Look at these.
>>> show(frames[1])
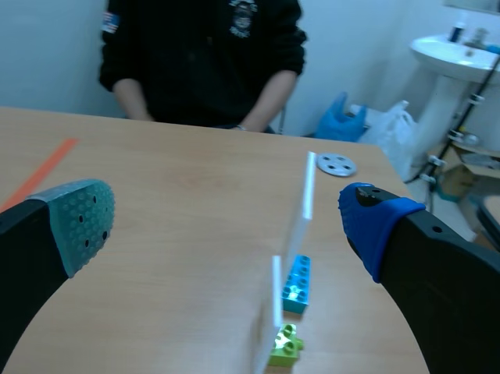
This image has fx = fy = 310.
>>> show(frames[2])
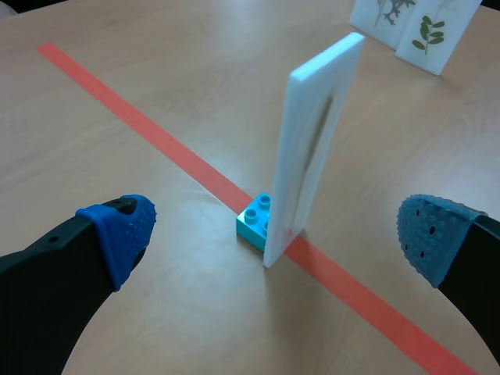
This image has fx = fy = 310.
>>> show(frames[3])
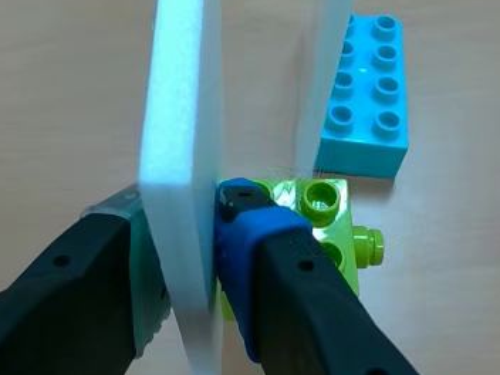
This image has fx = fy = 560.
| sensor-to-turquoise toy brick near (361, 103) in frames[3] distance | 202mm |
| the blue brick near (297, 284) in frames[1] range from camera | 334mm |
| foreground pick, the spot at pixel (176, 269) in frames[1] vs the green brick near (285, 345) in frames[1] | the green brick near (285, 345) in frames[1] |
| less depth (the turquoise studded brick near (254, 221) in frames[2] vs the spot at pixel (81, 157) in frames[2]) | the turquoise studded brick near (254, 221) in frames[2] |
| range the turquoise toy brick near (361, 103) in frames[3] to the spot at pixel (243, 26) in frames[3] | 83mm |
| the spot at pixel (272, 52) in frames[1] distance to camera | 789mm |
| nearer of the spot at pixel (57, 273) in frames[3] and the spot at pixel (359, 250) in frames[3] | the spot at pixel (57, 273) in frames[3] |
